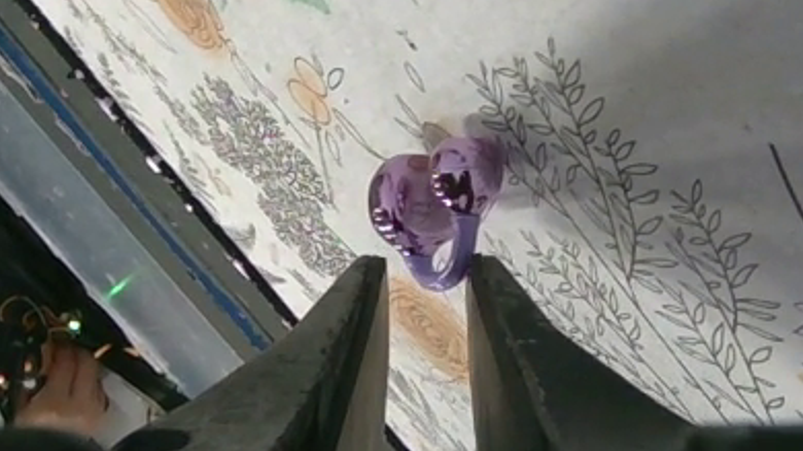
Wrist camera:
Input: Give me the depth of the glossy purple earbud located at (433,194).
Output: roughly 153 millimetres
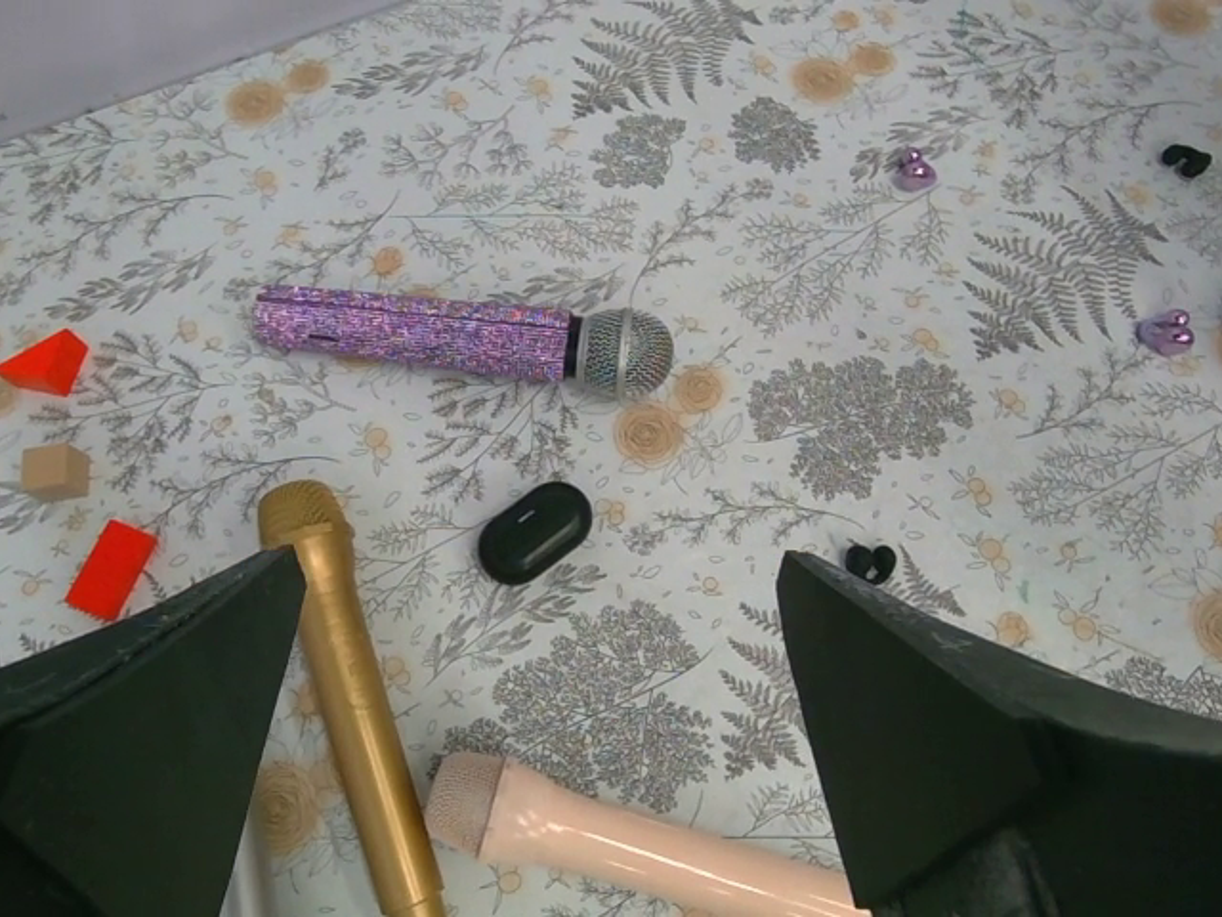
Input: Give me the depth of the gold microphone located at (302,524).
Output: roughly 410 millimetres
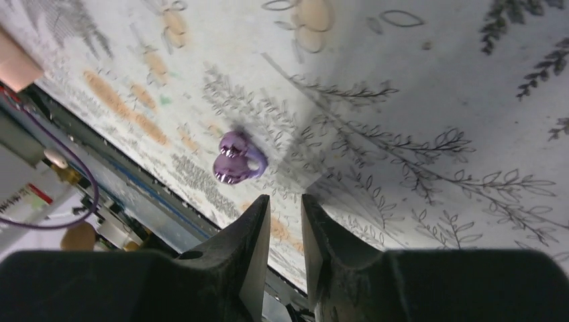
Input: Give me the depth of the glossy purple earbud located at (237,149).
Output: roughly 140 millimetres
